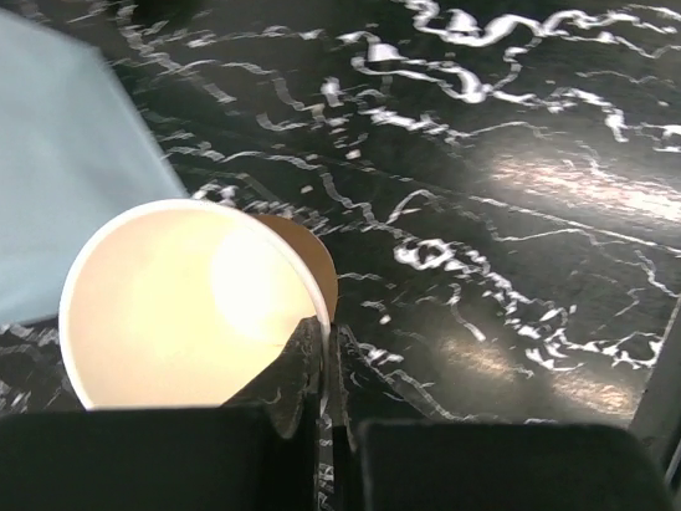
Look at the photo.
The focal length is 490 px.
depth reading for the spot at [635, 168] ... 339 mm
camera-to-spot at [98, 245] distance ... 136 mm
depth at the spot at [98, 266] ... 144 mm
